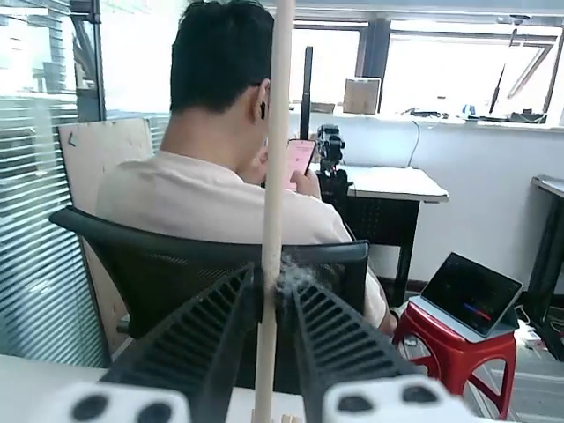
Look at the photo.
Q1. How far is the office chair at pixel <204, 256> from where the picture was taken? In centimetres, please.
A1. 54.8 cm

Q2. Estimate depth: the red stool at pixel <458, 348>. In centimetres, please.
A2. 117.4 cm

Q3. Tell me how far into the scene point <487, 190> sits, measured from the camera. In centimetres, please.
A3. 213.7 cm

